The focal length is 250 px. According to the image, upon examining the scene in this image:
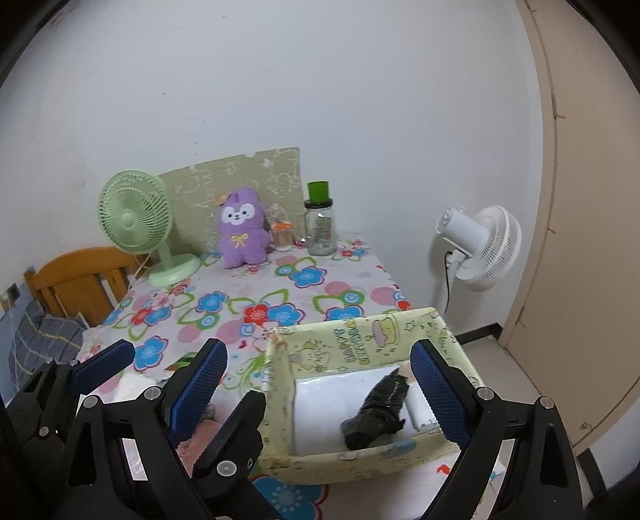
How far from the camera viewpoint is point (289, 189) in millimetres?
690

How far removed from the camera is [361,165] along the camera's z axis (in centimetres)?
67.7

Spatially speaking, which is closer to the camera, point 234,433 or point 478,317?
point 234,433

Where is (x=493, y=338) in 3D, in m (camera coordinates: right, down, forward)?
(1.060, 0.387, 1.183)

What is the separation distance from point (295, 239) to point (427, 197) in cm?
46.5

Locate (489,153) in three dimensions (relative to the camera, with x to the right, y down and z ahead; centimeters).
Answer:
(63.7, -45.1, 67.0)

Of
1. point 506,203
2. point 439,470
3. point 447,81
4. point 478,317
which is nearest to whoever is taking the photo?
point 439,470

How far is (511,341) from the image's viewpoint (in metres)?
1.026

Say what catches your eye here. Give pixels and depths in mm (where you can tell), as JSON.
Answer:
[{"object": "pale rolled cloth", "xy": [420, 412], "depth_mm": 224}, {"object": "yellow fabric box", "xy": [360, 344], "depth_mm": 279}, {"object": "purple plush", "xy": [242, 232], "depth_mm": 607}, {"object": "table", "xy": [256, 288], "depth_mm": 532}, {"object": "glass jar", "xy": [320, 232]}, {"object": "dark rolled cloth", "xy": [376, 412], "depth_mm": 216}]

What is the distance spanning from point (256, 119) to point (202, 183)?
247 mm

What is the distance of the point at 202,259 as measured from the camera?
2.312ft

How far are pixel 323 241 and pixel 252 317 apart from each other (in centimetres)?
27.8

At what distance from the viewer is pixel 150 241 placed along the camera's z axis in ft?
1.619

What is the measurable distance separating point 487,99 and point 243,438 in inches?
42.09

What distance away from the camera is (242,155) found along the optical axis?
2.041 ft

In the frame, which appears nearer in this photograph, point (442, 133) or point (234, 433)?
point (234, 433)

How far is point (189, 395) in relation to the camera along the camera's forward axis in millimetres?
71

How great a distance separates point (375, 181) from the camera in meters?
0.704
